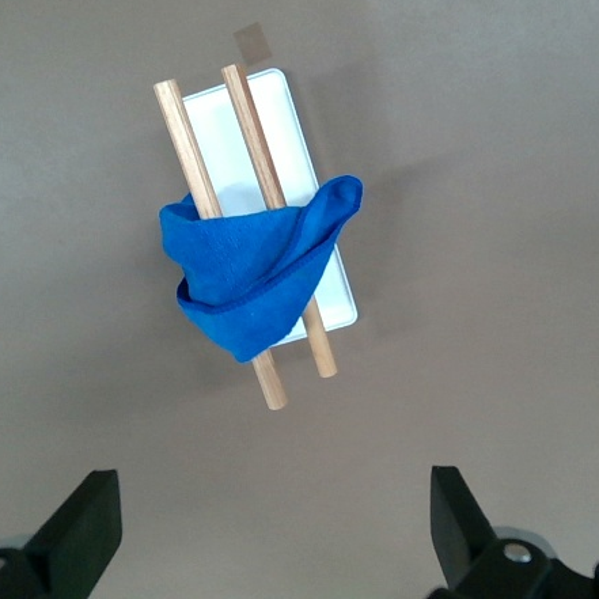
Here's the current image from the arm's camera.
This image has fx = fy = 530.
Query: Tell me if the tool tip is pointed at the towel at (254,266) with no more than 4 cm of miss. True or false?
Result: False
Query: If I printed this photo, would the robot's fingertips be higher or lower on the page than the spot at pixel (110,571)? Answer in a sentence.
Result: The robot's fingertips are higher in the photo.
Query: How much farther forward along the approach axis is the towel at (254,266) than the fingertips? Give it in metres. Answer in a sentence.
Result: Looking down the gripper's axis, the fingertips are behind the towel at (254,266) by 0.201 m.
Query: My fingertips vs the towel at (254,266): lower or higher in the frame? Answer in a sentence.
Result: The fingertips are lower in the frame.
